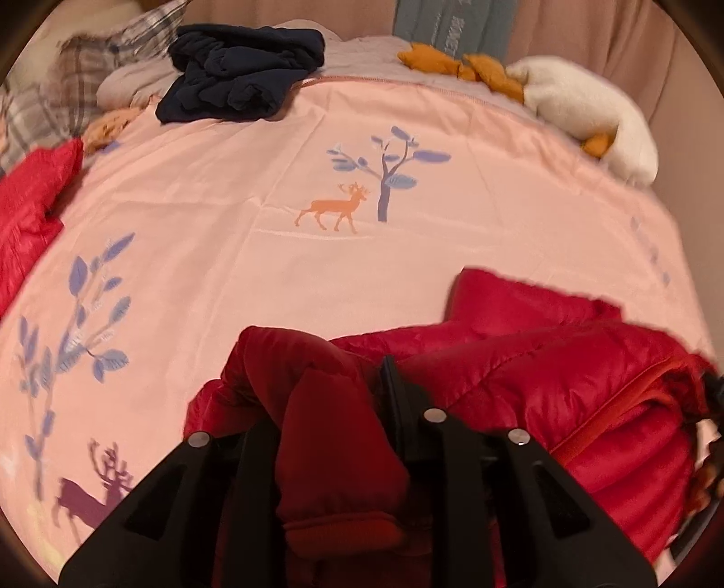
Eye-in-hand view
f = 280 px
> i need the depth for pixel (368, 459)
The depth is 6.1 cm.
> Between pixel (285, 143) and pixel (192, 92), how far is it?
approx 22.6 cm
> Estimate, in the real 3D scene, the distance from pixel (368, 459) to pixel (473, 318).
Close to 14.1 cm.
